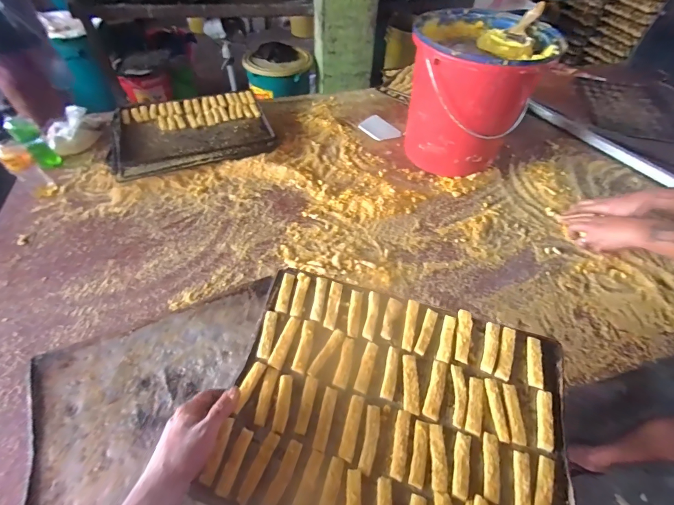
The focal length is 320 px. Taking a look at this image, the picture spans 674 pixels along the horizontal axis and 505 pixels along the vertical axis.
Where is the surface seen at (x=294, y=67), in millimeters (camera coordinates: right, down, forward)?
(-265, -1168, 2045)

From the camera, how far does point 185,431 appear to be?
362 mm

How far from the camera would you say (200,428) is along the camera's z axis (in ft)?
1.19

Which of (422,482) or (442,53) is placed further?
(442,53)

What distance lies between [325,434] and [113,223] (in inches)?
28.93

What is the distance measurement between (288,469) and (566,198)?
0.97 metres

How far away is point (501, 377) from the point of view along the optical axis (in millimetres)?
457

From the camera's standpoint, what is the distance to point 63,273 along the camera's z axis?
718mm

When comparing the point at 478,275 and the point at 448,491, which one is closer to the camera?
the point at 448,491

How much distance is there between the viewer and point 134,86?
7.258 ft

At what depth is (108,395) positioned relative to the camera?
557 millimetres

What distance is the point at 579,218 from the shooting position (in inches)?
32.95

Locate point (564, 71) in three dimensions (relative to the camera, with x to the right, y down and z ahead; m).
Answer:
(1.021, -0.811, 1.455)

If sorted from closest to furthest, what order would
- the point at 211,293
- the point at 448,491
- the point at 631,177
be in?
the point at 448,491
the point at 211,293
the point at 631,177

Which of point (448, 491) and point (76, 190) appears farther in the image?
point (76, 190)

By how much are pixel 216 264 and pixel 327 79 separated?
173.2 cm

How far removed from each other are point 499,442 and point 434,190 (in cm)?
67.3

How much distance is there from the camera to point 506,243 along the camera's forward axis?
811mm

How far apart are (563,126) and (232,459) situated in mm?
1383

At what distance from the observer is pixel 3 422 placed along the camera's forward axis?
0.53 meters

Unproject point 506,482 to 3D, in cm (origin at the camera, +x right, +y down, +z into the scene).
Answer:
(20.4, 27.7, 39.1)

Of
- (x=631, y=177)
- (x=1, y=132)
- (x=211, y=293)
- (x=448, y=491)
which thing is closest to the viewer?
(x=448, y=491)

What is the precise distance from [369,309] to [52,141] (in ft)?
3.54
